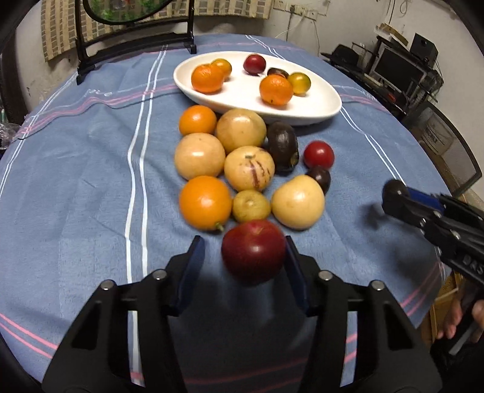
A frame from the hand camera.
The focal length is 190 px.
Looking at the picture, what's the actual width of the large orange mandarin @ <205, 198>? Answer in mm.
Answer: 34
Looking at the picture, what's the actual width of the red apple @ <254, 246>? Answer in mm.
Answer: 36
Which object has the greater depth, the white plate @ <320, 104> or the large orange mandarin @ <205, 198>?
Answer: white plate
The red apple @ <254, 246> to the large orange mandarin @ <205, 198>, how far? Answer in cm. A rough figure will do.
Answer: 4
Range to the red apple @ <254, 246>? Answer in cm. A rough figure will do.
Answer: 9
